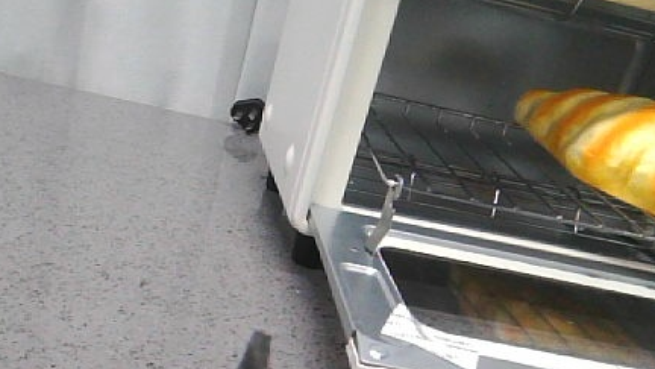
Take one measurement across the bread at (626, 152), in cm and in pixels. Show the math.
True size ≈ 5.7 cm
Edges: (610, 194), (648, 100)
Size in the image = √((648 − 610)² + (194 − 100)²) = 101 px
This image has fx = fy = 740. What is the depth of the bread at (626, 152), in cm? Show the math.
Distance from the camera = focal length × true size ÷ size in the image = 740 × 5.7 ÷ 101 = 41.8 cm
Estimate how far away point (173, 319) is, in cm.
34.2
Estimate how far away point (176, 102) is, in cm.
76.0
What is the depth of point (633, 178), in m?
0.406
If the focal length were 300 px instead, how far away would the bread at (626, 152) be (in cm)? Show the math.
Distance from the camera = focal length × true size ÷ size in the image = 300 × 5.7 ÷ 101 = 16.9 cm
